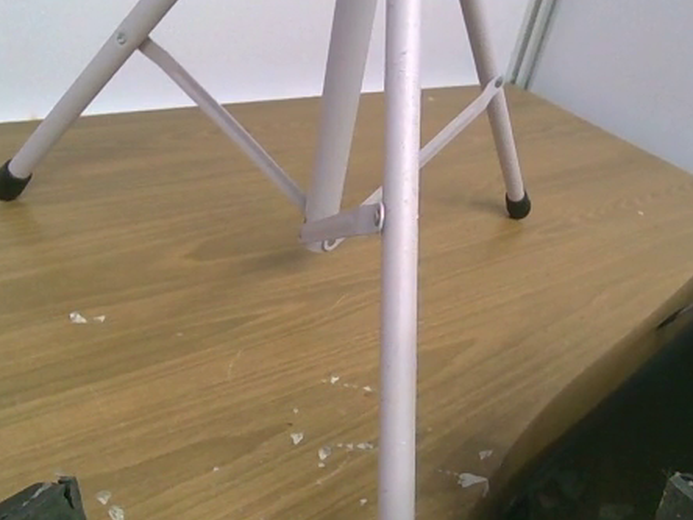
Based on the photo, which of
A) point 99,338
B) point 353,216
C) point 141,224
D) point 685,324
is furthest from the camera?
point 141,224

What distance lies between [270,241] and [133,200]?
0.103 meters

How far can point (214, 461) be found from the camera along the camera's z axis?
10.50 inches

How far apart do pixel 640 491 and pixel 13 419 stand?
25.4 cm

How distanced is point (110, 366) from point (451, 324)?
0.650ft

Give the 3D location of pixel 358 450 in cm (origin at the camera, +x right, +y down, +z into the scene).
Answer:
(0.6, 9.0, 28.5)

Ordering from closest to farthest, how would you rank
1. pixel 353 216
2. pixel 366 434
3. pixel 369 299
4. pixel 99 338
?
pixel 353 216, pixel 366 434, pixel 99 338, pixel 369 299

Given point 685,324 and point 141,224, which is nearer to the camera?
point 685,324

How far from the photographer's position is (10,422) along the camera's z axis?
10.53 inches

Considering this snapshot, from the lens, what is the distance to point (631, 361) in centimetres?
18.8

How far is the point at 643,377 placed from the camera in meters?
0.174

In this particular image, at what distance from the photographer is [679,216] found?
570 mm

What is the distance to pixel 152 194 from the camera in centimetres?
44.7

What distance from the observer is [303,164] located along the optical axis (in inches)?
20.70

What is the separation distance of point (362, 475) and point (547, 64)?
74.0 centimetres

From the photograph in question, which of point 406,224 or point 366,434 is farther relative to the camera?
point 366,434

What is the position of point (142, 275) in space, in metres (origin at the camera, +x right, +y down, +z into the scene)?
(-0.121, 0.010, 0.367)

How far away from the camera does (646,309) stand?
426 millimetres

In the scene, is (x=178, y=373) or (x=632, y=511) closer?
(x=632, y=511)

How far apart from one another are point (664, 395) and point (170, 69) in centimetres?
29.4

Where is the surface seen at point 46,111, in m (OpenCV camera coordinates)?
(-0.258, -0.127, 0.538)

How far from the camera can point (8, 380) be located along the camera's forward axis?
286 millimetres

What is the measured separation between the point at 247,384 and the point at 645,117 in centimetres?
65.7
